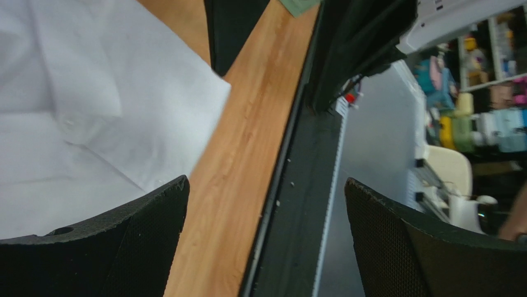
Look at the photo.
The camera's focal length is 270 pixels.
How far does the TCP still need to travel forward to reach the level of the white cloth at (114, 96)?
4.4 inches
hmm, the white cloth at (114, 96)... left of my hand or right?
Left
